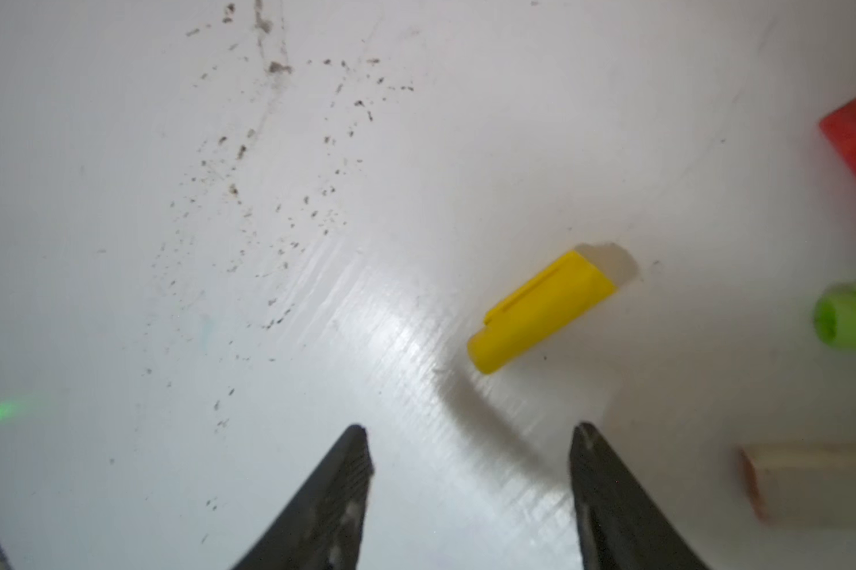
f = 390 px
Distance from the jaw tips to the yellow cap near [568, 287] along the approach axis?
0.020 m
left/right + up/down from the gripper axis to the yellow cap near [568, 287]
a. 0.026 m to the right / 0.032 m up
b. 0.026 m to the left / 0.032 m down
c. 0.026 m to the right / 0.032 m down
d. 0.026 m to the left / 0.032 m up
a
